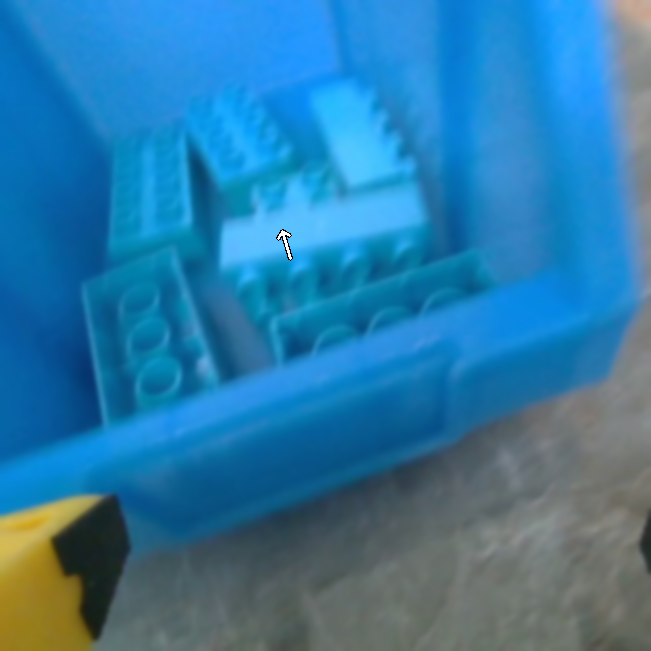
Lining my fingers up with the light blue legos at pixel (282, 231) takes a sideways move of 0.031 m to the left.
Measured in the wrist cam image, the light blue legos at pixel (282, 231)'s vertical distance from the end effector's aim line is 0.026 m up.
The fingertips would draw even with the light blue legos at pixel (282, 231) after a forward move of 0.091 m.
